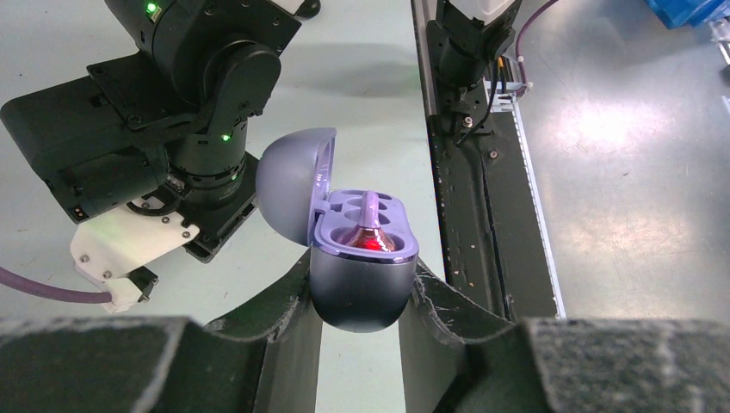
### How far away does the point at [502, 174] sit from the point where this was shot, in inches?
Around 18.7 inches

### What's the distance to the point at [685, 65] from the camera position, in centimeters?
Around 58.1 centimeters

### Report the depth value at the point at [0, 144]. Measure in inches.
Around 17.1 inches

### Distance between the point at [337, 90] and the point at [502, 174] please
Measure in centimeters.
Around 24.5 centimeters

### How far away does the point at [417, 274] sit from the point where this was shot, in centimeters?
Around 10.2 centimeters

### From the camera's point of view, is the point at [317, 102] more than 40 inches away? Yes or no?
No

